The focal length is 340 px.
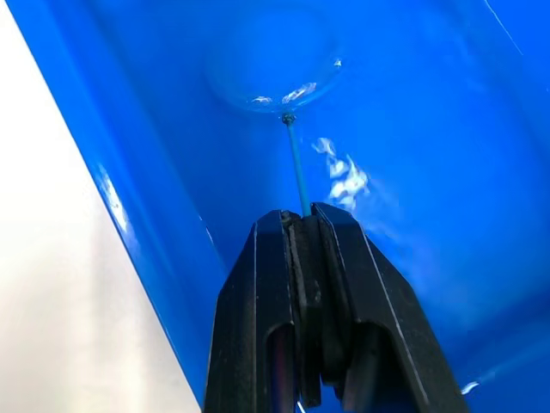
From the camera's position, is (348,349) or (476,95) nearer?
(348,349)

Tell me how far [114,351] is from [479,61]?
0.210 m

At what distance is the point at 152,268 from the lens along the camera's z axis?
0.333ft

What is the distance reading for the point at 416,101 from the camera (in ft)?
0.502

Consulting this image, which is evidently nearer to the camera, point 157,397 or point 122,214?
point 122,214

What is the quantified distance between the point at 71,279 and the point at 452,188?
0.565ft

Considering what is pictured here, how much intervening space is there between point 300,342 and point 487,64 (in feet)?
0.534

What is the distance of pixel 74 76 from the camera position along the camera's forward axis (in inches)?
4.12

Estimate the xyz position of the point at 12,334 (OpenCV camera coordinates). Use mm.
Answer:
(-115, 57, 145)

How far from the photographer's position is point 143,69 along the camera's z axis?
0.495 ft

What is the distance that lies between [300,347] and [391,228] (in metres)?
0.096

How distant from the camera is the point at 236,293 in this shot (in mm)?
61

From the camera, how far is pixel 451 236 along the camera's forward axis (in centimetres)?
14.3

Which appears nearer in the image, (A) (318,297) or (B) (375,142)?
(A) (318,297)

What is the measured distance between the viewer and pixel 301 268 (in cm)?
6.7

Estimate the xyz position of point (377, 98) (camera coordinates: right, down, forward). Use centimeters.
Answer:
(4.6, -4.8, 15.1)

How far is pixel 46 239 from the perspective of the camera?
0.494 ft

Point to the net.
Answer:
(273,60)
